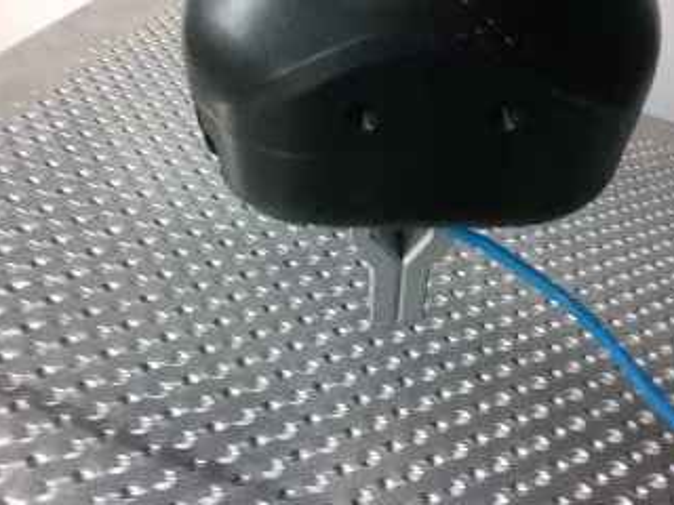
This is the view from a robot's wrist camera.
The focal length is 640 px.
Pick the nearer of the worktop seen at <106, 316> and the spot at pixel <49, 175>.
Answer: the worktop seen at <106, 316>
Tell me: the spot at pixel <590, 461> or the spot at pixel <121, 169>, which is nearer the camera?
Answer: the spot at pixel <590, 461>
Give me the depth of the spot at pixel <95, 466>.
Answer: 26.3 centimetres
